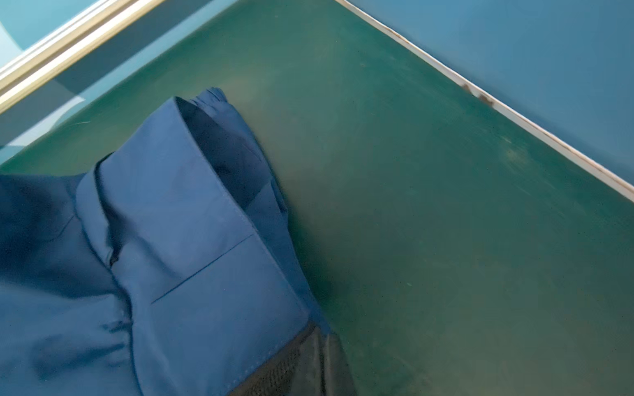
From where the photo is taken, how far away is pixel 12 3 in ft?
1.031

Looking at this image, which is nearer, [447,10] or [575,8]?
[575,8]

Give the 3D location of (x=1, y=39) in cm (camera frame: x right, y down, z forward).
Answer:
(-38.7, -18.1, 33.1)

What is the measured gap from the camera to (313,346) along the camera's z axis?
0.085 m

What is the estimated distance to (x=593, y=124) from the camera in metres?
0.206

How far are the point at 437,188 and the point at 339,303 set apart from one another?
4.51 inches

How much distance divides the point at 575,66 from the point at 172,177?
30.7 centimetres

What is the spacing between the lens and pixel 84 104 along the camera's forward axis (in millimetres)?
414

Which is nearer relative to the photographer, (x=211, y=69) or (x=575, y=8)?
(x=575, y=8)

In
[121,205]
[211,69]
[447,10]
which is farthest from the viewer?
[211,69]

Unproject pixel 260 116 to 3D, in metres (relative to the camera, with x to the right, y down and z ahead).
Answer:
(-0.063, -0.086, 0.308)

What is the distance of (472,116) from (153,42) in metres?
0.436

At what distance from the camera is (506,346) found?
0.170 meters

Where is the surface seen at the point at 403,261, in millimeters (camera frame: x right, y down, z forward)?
(64, 44, 206)

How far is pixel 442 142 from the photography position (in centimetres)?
23.7

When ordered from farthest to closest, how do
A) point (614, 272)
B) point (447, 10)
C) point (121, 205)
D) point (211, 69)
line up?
point (211, 69)
point (447, 10)
point (121, 205)
point (614, 272)

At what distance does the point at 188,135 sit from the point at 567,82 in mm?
292

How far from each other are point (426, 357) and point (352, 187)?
0.129m

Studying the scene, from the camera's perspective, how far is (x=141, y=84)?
401 mm

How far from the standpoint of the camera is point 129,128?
1.195 ft

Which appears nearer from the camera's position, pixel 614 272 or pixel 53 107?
pixel 614 272

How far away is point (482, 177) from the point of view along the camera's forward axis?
216mm

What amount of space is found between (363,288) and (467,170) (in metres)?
0.121
